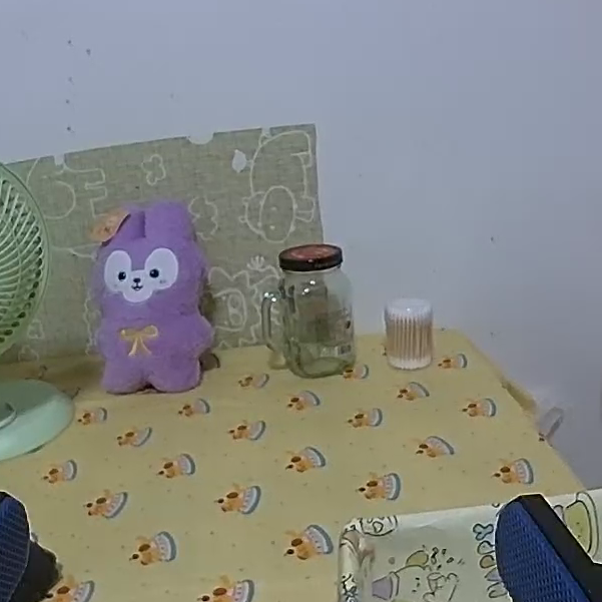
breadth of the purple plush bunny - 117 mm.
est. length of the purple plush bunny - 219 mm.
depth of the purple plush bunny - 685 mm.
